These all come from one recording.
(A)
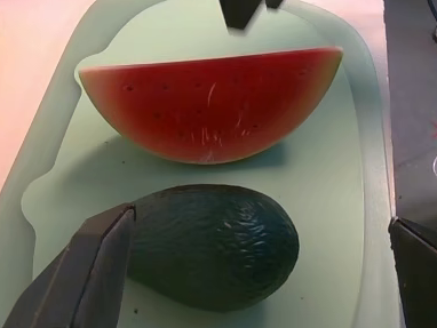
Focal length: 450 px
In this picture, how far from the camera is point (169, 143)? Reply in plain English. Its depth is about 10.0 inches.
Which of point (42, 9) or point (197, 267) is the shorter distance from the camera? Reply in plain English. Point (197, 267) is nearer the lens.
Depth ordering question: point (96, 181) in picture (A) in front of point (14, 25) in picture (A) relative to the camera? Yes.
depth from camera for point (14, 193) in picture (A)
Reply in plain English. 10.2 inches, roughly.
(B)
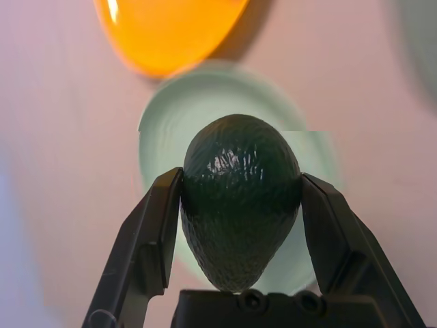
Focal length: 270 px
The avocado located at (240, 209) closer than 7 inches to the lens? Yes.
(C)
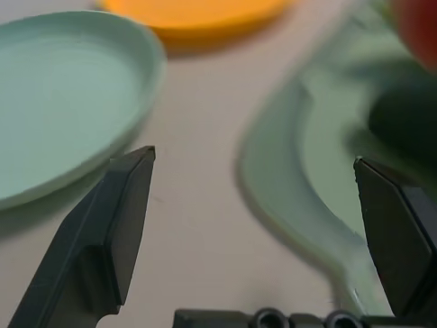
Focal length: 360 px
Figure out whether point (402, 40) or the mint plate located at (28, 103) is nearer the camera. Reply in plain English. The nearer one is point (402, 40).
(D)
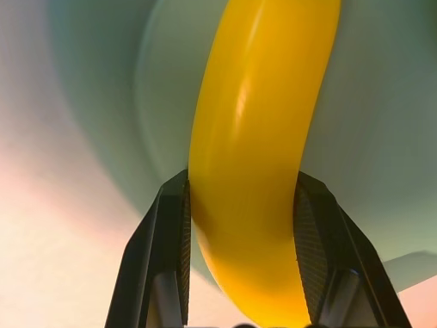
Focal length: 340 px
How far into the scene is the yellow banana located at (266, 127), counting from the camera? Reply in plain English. Roughly 4.2 inches from the viewpoint.
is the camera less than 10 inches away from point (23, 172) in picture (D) Yes.
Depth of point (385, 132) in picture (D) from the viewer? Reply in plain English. Its depth is about 5.4 inches.
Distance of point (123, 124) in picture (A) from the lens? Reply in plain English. The depth is 9.6 inches.
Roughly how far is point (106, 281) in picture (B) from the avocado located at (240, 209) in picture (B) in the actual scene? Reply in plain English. Roughly 2.1 inches.
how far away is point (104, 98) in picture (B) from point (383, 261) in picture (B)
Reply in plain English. Approximately 12.0 inches.
